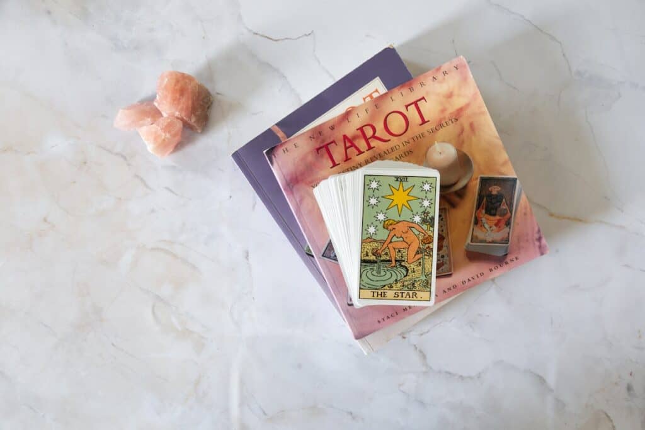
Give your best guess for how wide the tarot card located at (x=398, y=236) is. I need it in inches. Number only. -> 2.5
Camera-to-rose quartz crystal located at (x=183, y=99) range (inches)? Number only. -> 31.6
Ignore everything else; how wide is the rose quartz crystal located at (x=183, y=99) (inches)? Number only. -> 1.8
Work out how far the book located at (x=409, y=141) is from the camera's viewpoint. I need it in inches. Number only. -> 30.5
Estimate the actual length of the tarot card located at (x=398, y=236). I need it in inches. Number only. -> 4.5
